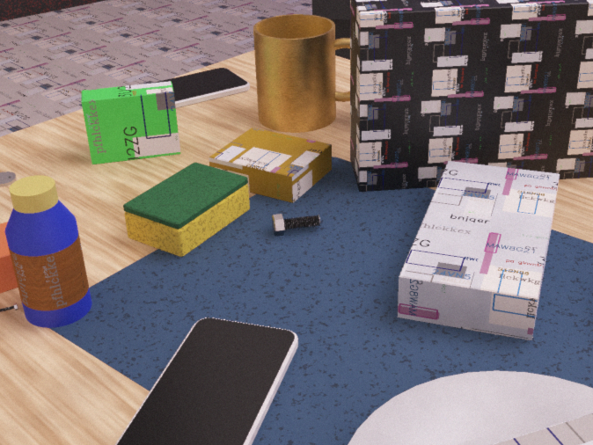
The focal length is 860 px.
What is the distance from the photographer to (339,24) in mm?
2352

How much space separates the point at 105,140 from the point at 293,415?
1.323 feet

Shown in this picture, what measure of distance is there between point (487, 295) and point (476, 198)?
128 mm

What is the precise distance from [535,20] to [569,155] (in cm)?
13.3

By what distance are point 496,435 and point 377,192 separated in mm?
313

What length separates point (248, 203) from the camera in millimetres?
740

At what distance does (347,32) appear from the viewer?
236.0cm

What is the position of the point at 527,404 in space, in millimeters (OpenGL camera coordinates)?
(138, -109, -509)

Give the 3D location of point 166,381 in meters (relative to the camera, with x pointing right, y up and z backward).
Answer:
(-0.082, -0.101, -0.542)

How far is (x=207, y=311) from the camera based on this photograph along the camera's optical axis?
0.62 meters

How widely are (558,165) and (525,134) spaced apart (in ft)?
0.15

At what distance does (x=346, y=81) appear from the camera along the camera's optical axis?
1006 millimetres

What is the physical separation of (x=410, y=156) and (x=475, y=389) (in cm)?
28.4

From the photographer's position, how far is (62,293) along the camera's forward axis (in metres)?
0.60

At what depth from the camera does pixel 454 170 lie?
721mm

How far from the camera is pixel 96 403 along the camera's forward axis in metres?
0.54

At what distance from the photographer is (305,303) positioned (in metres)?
0.62

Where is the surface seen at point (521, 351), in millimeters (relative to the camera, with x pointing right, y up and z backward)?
(150, -86, -569)
